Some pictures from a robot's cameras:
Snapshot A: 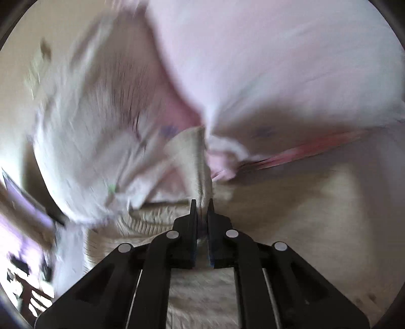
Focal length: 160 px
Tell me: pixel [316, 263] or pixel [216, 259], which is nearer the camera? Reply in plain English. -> Pixel [216, 259] is closer.
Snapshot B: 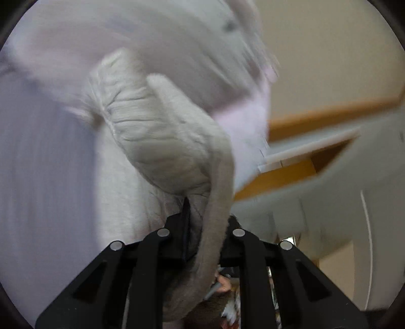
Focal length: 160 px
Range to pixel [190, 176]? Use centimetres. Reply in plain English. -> Roughly 10.7 cm.
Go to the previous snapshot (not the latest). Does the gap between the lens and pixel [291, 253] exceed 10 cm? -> no
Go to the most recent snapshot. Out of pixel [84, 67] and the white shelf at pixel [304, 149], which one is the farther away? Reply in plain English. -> It's the white shelf at pixel [304, 149].
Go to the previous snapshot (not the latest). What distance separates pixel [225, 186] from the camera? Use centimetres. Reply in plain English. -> Maybe 19.4 cm.
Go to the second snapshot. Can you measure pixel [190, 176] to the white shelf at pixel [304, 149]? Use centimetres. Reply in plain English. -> Roughly 88.3 cm in a straight line.
